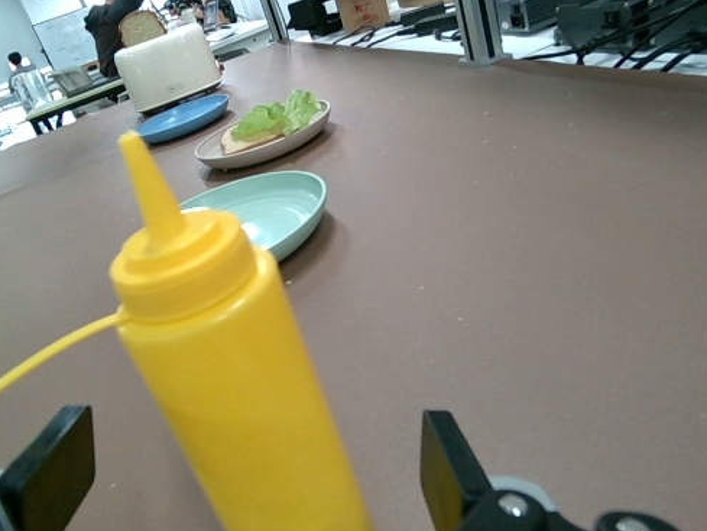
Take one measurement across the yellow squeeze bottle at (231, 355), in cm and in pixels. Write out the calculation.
Actual size ≈ 4.3 cm
Endpoints: (149, 386), (298, 331)
Apparent size = √((298 − 149)² + (386 − 331)²) = 159 px
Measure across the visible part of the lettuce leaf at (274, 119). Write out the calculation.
Actual size ≈ 12.7 cm
Endpoints: (232, 138), (317, 101)
Apparent size = √((317 − 232)² + (138 − 101)²) = 93 px
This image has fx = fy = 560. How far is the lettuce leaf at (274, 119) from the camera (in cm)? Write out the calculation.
Depth = focal length × actual size ÷ apparent size = 560 × 12.7 ÷ 93 = 76.5 cm
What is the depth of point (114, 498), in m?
0.28
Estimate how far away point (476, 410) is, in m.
0.26
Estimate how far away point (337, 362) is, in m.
0.32
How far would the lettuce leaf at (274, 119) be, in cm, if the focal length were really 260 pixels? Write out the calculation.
Depth = focal length × actual size ÷ apparent size = 260 × 12.7 ÷ 93 = 35.5 cm
